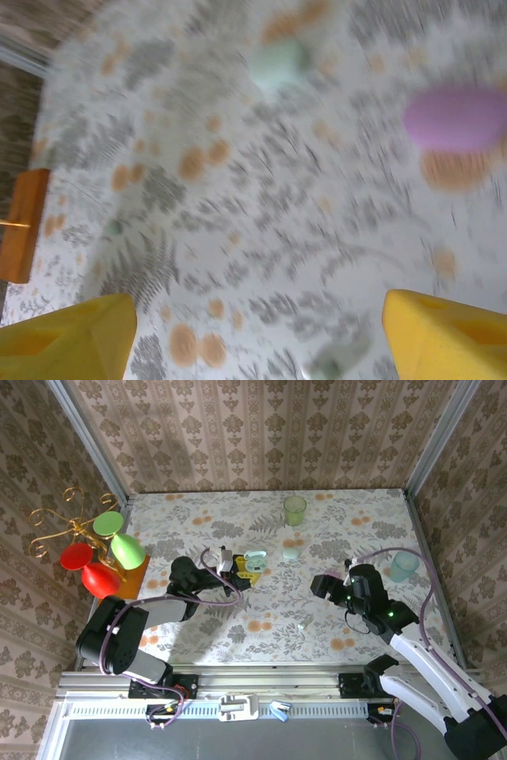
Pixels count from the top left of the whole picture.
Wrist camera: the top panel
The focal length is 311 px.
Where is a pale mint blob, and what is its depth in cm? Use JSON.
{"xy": [277, 61], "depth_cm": 28.6}
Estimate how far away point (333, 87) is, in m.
0.276
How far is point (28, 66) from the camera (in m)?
0.756
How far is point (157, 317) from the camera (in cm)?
34.3
